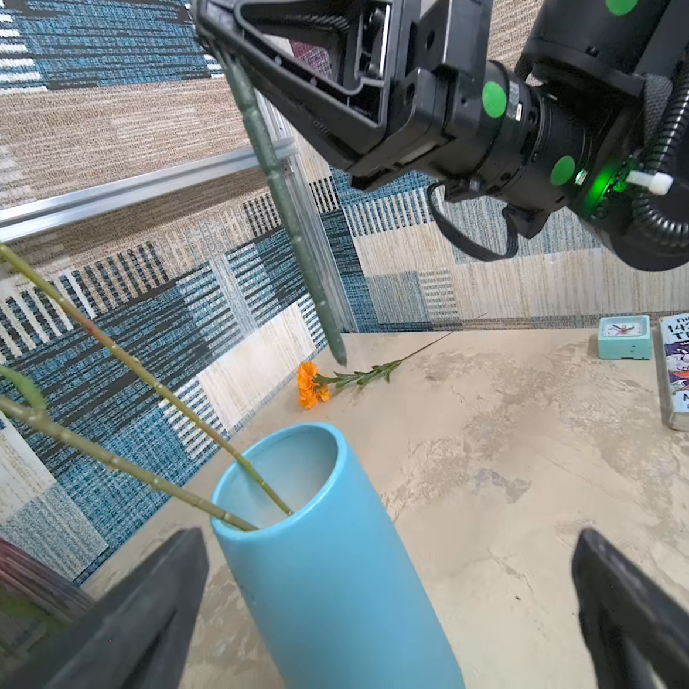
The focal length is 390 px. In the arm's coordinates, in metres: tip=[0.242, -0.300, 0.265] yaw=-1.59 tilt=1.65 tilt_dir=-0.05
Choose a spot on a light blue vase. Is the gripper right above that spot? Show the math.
Light blue vase: at (338, 602)
Where the gripper would land: below the picture
Offset right in the picture ≈ -0.046 m
Offset up in the picture ≈ 0.051 m
Picture right, in the arm's axes = (cos(yaw), sin(yaw)) = (cos(-1.59), sin(-1.59)) = (-0.019, -1.000)
Picture up, in the arm's axes = (-sin(yaw), cos(yaw)) = (1.000, -0.019)
Move = offset right · picture right + offset up · picture up = -0.046 · (-0.019, -1.000) + 0.051 · (1.000, -0.019) = (0.052, 0.045) m
Goal = tip + move = (0.242, -0.300) + (0.052, 0.045) = (0.294, -0.255) m
Distance to move = √(0.052² + 0.045²) = 0.069 m
Lined up (within 0.02 m)? 0.069 ≥ 0.02, so no
